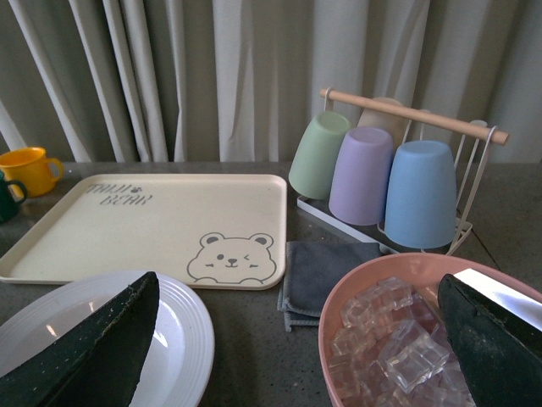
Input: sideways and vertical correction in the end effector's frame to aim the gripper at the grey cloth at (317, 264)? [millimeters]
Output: Right 48 millimeters / down 203 millimeters
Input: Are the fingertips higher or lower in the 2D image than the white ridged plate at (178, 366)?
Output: Higher
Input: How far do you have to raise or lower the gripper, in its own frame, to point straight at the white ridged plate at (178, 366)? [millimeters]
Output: Down 209 millimeters
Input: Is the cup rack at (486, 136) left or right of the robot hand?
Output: Right
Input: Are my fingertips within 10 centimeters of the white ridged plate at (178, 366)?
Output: Nope
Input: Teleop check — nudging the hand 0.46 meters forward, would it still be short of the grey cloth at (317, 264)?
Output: Nope
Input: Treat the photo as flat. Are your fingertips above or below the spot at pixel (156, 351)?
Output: Above
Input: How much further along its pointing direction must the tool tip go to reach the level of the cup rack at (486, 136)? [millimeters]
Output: 270 millimeters
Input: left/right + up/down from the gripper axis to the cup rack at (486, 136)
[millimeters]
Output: Right 220 millimeters / down 42 millimeters
